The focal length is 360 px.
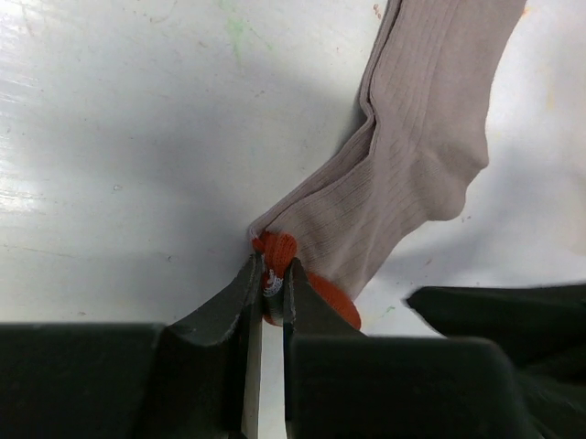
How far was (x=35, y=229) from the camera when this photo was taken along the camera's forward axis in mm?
113

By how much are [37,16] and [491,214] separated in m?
0.262

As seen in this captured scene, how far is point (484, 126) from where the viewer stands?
207 millimetres

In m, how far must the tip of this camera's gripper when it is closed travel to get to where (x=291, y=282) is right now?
0.039

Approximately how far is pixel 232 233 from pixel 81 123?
0.220ft

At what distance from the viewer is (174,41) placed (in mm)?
115

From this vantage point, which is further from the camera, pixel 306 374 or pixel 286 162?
pixel 286 162

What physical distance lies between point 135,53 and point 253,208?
2.74 inches

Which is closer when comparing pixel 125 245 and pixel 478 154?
pixel 125 245

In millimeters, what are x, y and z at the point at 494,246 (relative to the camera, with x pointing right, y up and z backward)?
(152, -18, -266)

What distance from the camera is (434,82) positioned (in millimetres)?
178

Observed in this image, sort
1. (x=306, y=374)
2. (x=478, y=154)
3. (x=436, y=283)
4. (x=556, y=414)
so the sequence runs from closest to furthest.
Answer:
(x=306, y=374) → (x=556, y=414) → (x=478, y=154) → (x=436, y=283)

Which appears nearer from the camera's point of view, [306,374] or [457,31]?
[306,374]

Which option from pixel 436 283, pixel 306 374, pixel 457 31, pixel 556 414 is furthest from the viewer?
pixel 436 283

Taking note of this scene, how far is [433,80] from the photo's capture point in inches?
6.97

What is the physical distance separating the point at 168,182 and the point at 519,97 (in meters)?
0.215

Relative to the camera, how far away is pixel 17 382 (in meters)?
0.031

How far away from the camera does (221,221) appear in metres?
0.145

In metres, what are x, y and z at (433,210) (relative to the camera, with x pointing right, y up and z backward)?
(0.083, 0.006, -0.209)

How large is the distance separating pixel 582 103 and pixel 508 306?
0.671 feet

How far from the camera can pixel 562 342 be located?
5.95 inches

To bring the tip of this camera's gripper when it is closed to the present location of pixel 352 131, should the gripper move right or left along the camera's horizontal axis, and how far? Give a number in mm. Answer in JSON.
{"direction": "right", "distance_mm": 33}

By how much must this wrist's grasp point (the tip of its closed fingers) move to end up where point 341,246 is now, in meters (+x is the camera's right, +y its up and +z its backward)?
(0.030, 0.006, -0.025)

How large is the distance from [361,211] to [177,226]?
0.284 feet

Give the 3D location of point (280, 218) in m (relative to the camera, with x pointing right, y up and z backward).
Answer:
(-0.005, 0.002, -0.156)

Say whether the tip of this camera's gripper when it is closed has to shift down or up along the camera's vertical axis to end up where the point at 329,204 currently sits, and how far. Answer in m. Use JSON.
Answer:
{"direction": "up", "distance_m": 0.026}

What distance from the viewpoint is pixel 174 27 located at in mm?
113
